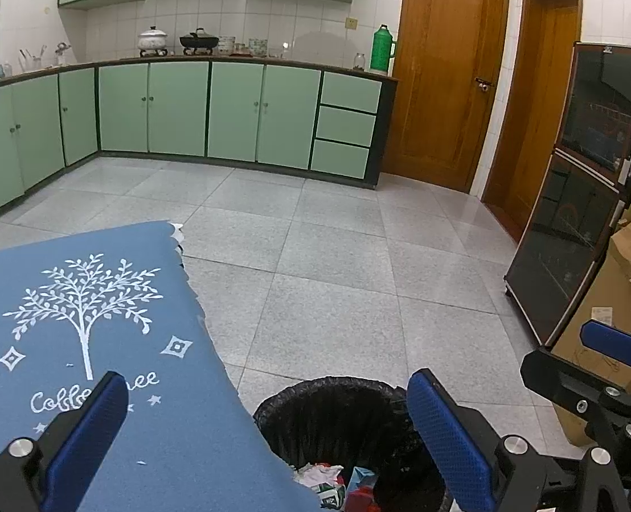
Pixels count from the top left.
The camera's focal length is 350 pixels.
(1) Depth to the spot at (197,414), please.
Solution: Approximately 26.3 cm.
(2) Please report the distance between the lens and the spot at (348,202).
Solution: Approximately 207.2 cm.
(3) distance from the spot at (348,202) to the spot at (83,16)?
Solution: Approximately 285.4 cm.
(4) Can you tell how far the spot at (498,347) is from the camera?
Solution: Approximately 116.9 cm.
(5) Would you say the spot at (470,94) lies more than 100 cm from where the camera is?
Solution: Yes.
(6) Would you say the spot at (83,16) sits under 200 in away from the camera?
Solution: Yes.
